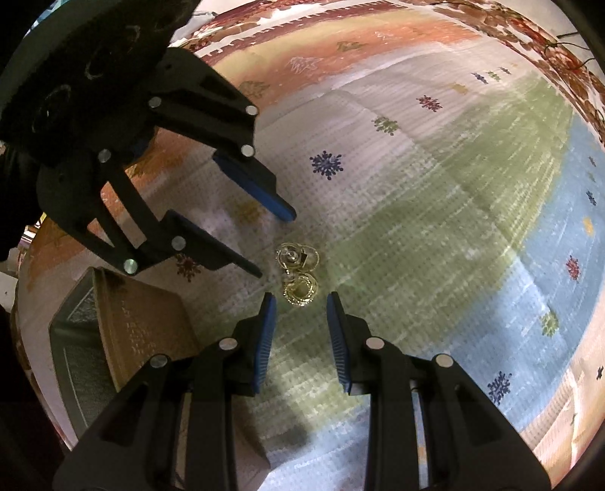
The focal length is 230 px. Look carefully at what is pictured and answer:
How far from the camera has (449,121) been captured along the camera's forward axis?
144 mm

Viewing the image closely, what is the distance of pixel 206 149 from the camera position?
174 mm

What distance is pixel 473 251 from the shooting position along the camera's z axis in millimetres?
113

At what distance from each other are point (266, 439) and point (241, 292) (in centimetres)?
9.4

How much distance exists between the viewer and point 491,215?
0.381ft

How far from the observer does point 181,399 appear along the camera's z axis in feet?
0.20

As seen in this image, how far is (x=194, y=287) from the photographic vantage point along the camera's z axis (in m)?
0.14

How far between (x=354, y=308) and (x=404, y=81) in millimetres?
209

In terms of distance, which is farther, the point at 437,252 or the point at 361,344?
the point at 437,252

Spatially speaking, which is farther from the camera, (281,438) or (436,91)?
(436,91)

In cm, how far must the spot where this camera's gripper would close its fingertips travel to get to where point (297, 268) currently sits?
2.3

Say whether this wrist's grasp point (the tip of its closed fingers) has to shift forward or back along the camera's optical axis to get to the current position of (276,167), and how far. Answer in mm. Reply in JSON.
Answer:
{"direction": "forward", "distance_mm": 27}

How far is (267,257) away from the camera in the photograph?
0.14 m

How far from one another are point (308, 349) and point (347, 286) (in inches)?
1.60

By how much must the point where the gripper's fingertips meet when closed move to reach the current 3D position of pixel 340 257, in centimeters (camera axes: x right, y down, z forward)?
(2.0, -2.9, 0.0)

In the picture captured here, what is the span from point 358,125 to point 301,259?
0.362ft

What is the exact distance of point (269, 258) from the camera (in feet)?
0.45

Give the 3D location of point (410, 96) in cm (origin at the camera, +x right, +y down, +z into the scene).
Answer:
(9.6, -13.2, 15.9)

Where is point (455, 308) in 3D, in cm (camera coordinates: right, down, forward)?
(8.5, 3.6, 10.6)

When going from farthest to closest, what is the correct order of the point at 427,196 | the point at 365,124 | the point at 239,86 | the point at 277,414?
1. the point at 239,86
2. the point at 365,124
3. the point at 427,196
4. the point at 277,414

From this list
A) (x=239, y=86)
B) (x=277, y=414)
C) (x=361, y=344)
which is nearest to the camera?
(x=361, y=344)

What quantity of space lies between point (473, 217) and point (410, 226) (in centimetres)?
4.7

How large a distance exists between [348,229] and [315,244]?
0.02m

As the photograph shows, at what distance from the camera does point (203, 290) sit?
0.14 meters

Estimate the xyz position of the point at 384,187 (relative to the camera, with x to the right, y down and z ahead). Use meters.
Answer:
(0.052, -0.036, 0.137)

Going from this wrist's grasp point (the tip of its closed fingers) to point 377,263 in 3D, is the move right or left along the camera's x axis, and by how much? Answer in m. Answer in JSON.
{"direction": "right", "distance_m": 0.041}

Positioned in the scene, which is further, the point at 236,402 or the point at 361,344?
the point at 236,402
